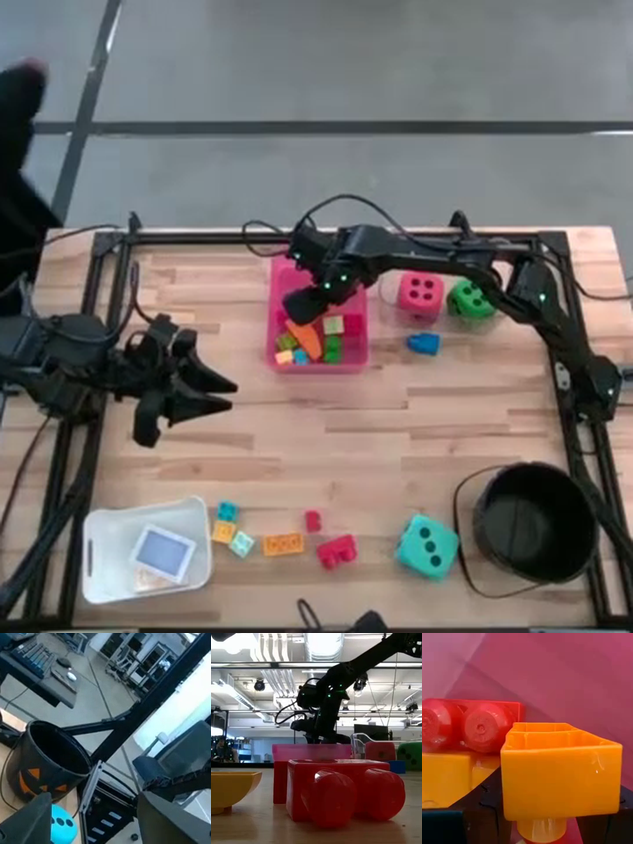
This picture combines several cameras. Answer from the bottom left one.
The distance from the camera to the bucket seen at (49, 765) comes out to 0.52 metres.
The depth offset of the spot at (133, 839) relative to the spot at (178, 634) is -3.25 metres.
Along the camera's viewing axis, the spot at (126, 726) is 0.73 metres out.
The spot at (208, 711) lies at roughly 4.68 metres from the camera.
